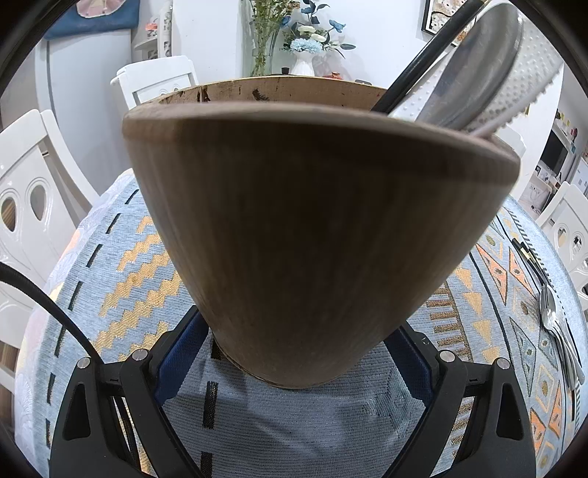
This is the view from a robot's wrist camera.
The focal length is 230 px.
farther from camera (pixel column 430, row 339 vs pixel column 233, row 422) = pixel column 430, row 339
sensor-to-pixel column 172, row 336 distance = 7.9 cm
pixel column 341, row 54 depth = 63.1 cm
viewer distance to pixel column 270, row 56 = 61.8 cm
